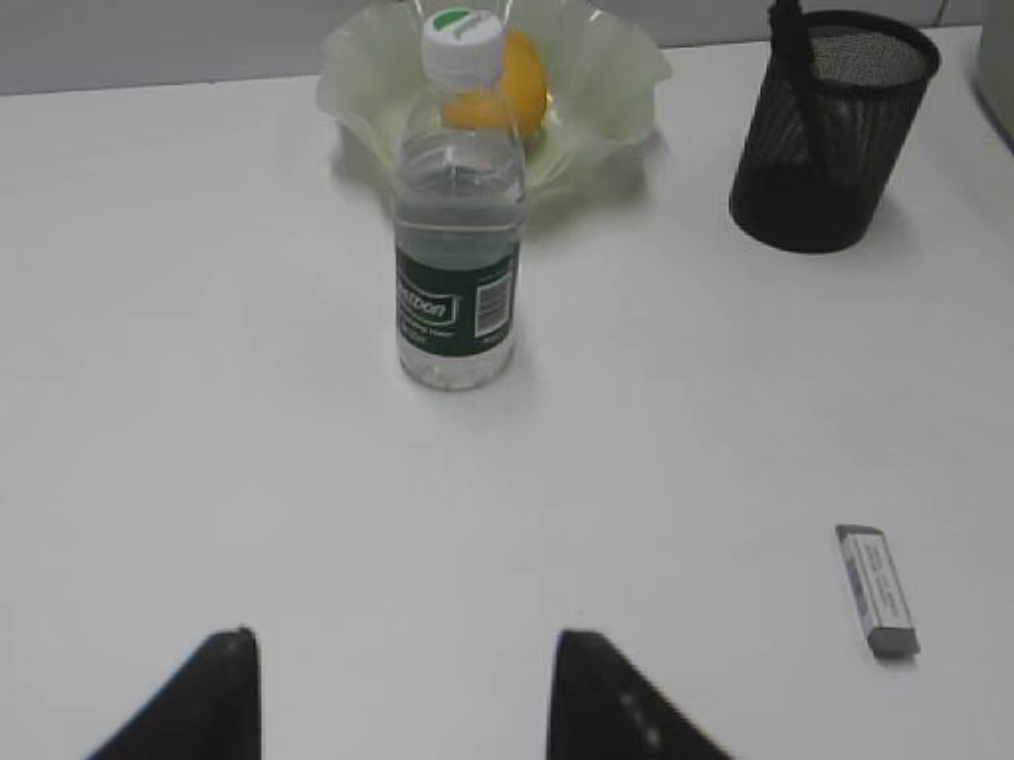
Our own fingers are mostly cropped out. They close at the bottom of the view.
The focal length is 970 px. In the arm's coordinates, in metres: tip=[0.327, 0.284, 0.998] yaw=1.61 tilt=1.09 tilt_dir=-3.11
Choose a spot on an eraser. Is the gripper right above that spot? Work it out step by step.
Eraser: at (880, 586)
Spot straight below the gripper: below the image
Error right in the image: about 0.197 m
Error up in the image: about 0.165 m
Image right, in the arm's axes = (cos(yaw), sin(yaw)) = (cos(1.61), sin(1.61)) = (-0.039, 0.999)
Image up, in the arm's axes = (-sin(yaw), cos(yaw)) = (-0.999, -0.039)
Move = error right * image right + error up * image up = 0.197 * (-0.039, 0.999) + 0.165 * (-0.999, -0.039) = (-0.173, 0.190) m
Goal = tip + move = (0.327, 0.284) + (-0.173, 0.190) = (0.154, 0.474) m
Distance to move = sqrt((-0.173)^2 + 0.190^2) = 0.257 m
Lined up (within 0.02 m)? 0.257 >= 0.02, so no
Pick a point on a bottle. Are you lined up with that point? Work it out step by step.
Bottle: at (454, 258)
Spot straight below the gripper: below the image
Error right in the image: about 0.028 m
Error up in the image: about 0.285 m
Image right, in the arm's axes = (cos(yaw), sin(yaw)) = (cos(1.61), sin(1.61)) = (-0.039, 0.999)
Image up, in the arm's axes = (-sin(yaw), cos(yaw)) = (-0.999, -0.039)
Move = error right * image right + error up * image up = 0.028 * (-0.039, 0.999) + 0.285 * (-0.999, -0.039) = (-0.286, 0.017) m
Goal = tip + move = (0.327, 0.284) + (-0.286, 0.017) = (0.041, 0.301) m
Distance to move = sqrt((-0.286)^2 + 0.017^2) = 0.287 m
Lined up (within 0.02 m)? 0.287 >= 0.02, so no
